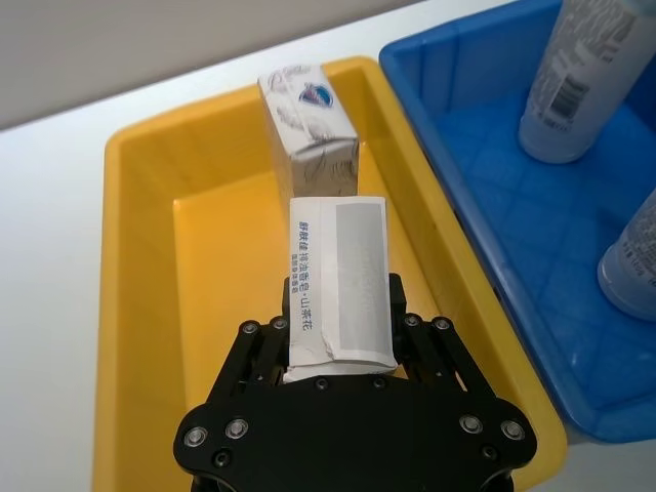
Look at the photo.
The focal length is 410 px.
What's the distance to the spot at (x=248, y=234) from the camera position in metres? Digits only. 0.281
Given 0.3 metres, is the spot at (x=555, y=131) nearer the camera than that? Yes.
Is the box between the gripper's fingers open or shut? The box between the fingers is shut.
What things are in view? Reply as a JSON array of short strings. ["yellow bin", "blue bin", "white box with Chinese text", "white box with a blue logo", "two whitish cylindrical containers", "black gripper", "white table surface"]
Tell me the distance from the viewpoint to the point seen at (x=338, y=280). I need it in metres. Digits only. 0.145
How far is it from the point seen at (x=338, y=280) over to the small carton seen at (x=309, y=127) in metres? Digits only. 0.080
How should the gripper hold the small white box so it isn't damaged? Gently by its sides, without crushing it.
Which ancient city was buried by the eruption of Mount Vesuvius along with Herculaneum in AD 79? Pompeii
